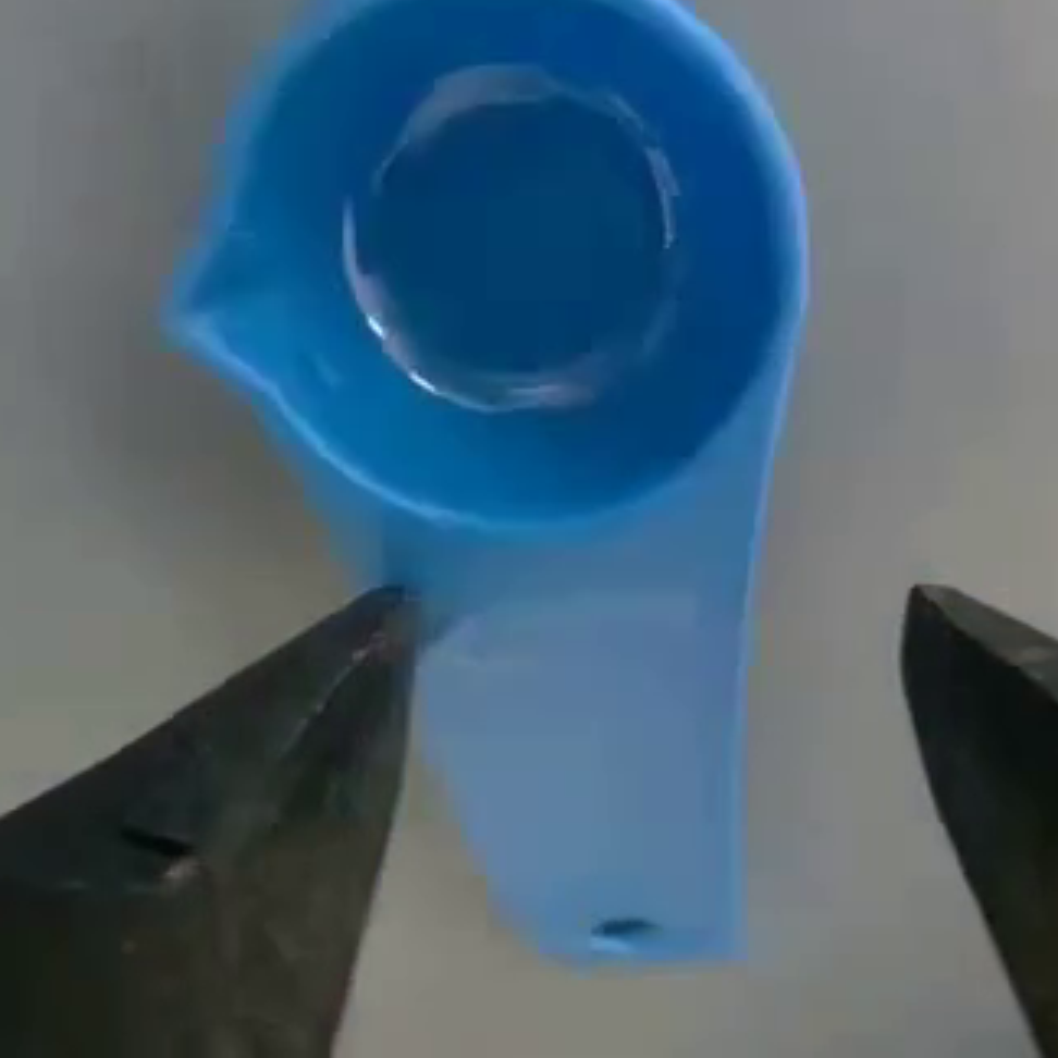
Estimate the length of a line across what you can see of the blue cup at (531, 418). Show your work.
Real span ≈ 5.0 cm
Endpoints: (244, 390), (771, 442)
Span in the image = √((771 − 244)² + (442 − 390)²) = 530 px
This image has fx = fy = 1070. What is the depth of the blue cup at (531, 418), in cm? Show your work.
Depth = focal length × real span / span in the image = 1070 × 5.0 / 530 = 10.1 cm
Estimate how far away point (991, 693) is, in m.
0.088
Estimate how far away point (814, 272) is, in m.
0.127
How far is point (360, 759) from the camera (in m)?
0.085
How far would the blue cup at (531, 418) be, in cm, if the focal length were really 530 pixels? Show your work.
Depth = focal length × real span / span in the image = 530 × 5.0 / 530 = 5.0 cm
